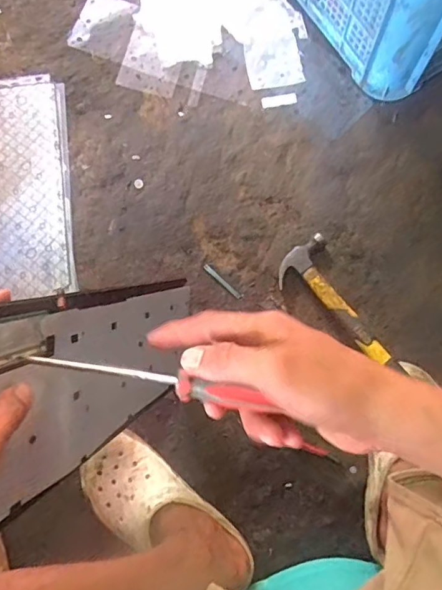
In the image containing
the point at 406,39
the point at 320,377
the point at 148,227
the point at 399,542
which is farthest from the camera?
the point at 148,227

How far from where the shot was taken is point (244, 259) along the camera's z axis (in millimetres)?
764

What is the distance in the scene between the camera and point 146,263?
2.494 ft

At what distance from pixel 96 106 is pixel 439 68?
1.749 feet

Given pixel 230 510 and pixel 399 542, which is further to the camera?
pixel 230 510

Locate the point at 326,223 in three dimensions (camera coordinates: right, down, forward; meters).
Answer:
(0.162, -0.110, 0.764)

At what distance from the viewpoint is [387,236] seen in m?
0.768

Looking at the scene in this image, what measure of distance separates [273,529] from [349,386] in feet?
1.642

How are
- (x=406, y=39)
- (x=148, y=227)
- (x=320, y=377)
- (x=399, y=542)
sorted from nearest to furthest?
(x=320, y=377), (x=399, y=542), (x=406, y=39), (x=148, y=227)

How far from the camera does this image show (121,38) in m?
0.805

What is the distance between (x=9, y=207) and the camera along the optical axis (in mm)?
761

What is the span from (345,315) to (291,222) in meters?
0.171

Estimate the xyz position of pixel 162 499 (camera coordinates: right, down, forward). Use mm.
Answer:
(-72, 250, 620)

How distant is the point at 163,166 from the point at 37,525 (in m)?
0.551

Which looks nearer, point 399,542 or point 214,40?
point 399,542

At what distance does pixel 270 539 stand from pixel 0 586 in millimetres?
386

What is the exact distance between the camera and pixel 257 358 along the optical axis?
27.6 centimetres

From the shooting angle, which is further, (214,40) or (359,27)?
(214,40)

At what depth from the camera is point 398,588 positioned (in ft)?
1.400

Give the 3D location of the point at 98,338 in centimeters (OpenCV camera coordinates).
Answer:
(-11.0, 4.0, 45.4)

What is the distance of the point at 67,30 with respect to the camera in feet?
2.653

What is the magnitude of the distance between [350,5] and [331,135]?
0.179 meters

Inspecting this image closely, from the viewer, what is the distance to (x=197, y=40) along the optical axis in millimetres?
808
